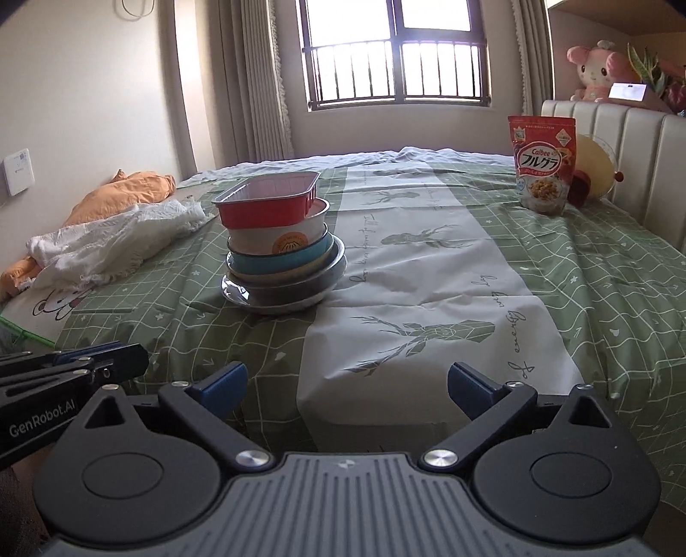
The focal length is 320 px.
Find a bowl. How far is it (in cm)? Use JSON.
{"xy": [279, 238], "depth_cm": 37.3}
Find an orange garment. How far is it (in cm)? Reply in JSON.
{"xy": [112, 198], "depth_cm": 96.7}
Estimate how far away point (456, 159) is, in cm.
126.9
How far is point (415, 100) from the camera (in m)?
2.088
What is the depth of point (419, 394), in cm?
28.2
